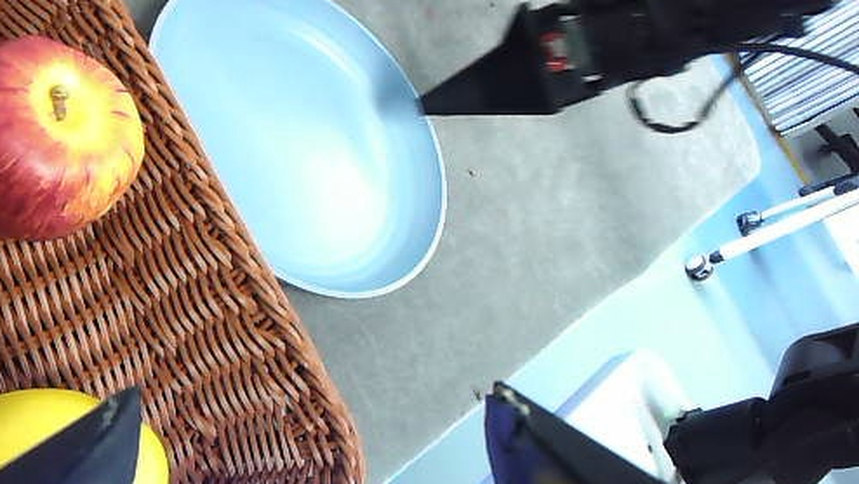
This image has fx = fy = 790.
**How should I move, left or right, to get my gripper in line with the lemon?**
left

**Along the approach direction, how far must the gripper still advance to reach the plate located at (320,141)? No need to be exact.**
14 inches

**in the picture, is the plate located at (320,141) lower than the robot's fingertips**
no

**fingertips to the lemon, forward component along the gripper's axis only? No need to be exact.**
4 inches

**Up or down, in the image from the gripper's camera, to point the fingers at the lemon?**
down

